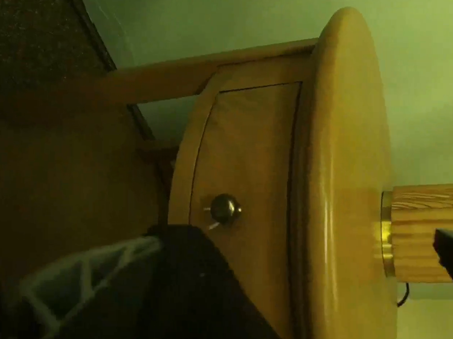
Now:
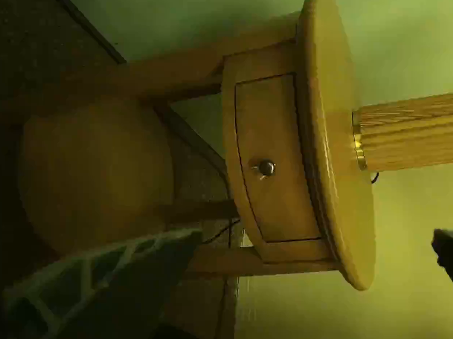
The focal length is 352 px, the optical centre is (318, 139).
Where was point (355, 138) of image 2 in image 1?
[383, 226]
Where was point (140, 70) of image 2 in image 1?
[119, 79]
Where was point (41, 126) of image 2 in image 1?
[5, 135]
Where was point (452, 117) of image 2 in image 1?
out of view
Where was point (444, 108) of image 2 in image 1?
out of view
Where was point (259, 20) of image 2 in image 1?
hidden
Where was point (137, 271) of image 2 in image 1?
on the gripper
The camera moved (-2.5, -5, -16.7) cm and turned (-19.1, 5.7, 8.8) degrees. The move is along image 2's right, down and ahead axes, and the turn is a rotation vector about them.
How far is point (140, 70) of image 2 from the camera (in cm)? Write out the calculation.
Match in image 1: (119, 79)
Lens distortion: too large to triangulate
Depth ≈ 49.6 cm
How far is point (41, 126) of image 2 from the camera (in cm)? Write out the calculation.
Match in image 1: (5, 135)
Lens distortion: too large to triangulate
Depth ≈ 55.7 cm
